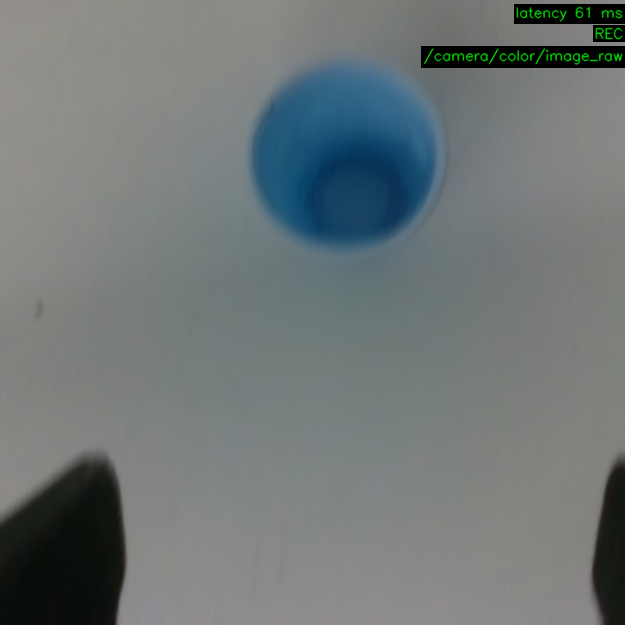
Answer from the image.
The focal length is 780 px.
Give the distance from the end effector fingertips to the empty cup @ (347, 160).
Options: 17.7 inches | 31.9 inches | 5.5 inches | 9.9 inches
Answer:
9.9 inches
